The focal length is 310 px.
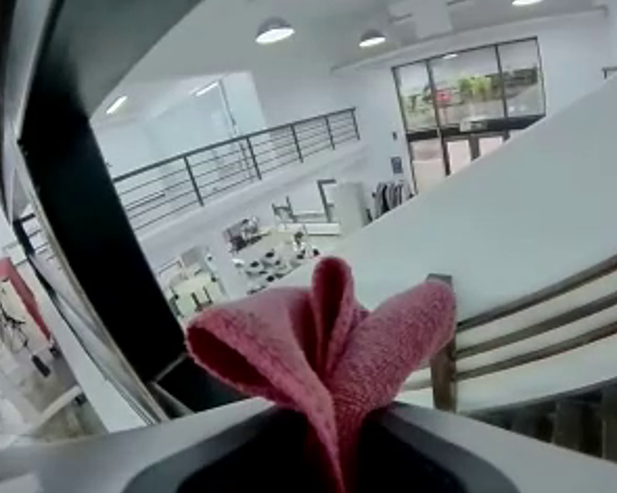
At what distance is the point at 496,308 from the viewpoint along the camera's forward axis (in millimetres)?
1475

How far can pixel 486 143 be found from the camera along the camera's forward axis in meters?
6.04

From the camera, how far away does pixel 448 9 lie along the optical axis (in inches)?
167.79

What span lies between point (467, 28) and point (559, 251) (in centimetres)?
592.4

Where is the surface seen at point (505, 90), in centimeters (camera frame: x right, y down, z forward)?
(395.4, -320.3, 533.8)

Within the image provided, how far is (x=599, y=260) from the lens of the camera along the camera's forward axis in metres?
1.05

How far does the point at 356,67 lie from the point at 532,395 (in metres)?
7.14

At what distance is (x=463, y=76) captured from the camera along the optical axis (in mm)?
5742

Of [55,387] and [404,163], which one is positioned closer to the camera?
[55,387]

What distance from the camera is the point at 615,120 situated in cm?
82.8

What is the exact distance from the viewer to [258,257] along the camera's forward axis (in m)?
5.81

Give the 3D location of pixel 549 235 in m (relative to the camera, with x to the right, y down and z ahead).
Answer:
(1.062, -0.051, 1.176)

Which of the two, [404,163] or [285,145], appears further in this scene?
[404,163]

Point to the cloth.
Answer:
(318, 343)

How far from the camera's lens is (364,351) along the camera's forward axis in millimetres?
95

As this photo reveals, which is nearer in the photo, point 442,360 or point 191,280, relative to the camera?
point 442,360

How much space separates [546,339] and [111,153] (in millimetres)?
8332

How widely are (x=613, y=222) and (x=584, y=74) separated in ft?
18.79
